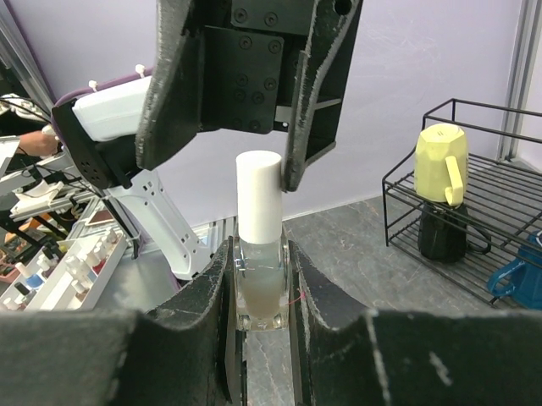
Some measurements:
> Find the blue mug in the camera frame (x right, y forward, z up) and report its coordinates in m.
0.384, 0.495, -0.126
